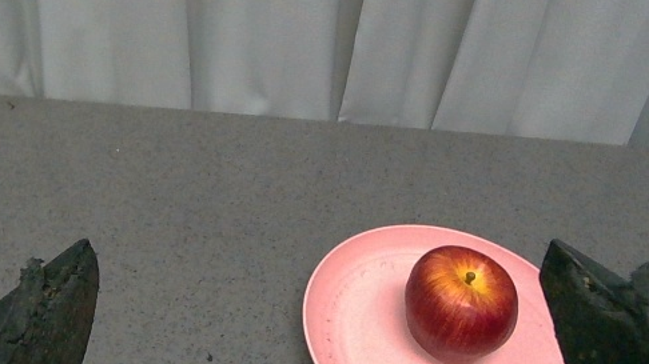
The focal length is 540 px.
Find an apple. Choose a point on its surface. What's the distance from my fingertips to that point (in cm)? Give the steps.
Where the fingertips would meet: pixel (318, 256), depth ~ 10.2 cm
Apple: pixel (460, 292), depth ~ 37.5 cm
Ahead = object depth - fingertip depth = 37.5 - 10.2 = 27.3 cm
Right of the fingertips ~ 12.8 cm
Down from the fingertips ~ 7.5 cm
Straight-line distance = sqrt(ahead**2 + right**2 + down**2) = sqrt(27.3**2 + 12.8**2 + 7.5**2) = 31.1 cm
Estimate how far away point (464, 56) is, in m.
0.646
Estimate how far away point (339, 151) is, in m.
0.672
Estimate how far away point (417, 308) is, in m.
0.390
